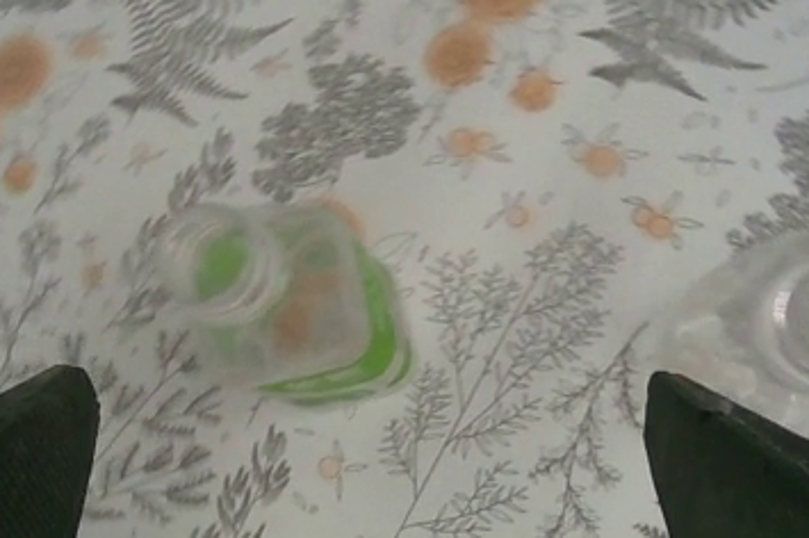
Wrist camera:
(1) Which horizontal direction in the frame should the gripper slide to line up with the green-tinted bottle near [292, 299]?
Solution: Left
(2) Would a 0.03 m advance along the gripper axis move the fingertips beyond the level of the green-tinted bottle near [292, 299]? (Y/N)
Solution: N
